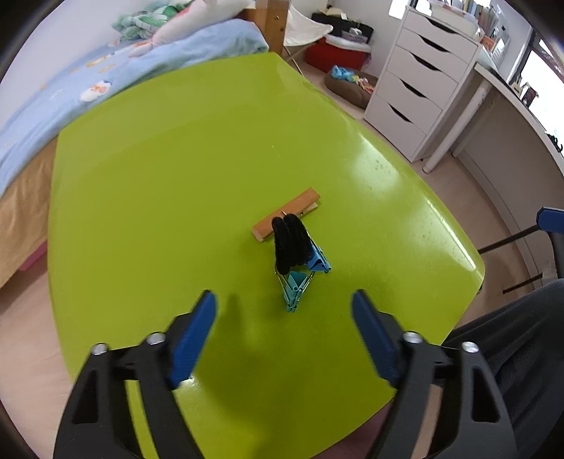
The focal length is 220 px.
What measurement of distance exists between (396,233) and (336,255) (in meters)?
0.07

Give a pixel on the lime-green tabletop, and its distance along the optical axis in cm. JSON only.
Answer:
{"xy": [159, 177], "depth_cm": 18.0}

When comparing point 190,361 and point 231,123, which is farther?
point 231,123

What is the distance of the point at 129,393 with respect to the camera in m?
0.10

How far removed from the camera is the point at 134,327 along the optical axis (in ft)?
0.40

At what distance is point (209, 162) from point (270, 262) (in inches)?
4.57

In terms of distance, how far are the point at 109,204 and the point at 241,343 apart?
18.1cm

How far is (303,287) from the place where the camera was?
13.2 cm

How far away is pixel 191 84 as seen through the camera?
269mm

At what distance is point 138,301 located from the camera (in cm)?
13.0

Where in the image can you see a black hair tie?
(290, 244)

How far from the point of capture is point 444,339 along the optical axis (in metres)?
0.14

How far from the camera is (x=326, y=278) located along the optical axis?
0.16m

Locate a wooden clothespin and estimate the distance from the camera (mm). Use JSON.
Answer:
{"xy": [301, 202], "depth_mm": 168}

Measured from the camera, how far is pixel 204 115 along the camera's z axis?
0.23m

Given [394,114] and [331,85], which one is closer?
[394,114]

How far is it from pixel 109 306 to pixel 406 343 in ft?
0.63

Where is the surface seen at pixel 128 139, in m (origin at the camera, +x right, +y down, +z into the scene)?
(-0.199, -0.126, 0.201)

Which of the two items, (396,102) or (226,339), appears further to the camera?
(396,102)

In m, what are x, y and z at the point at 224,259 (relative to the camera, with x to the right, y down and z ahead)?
(-0.044, 0.015, 0.153)
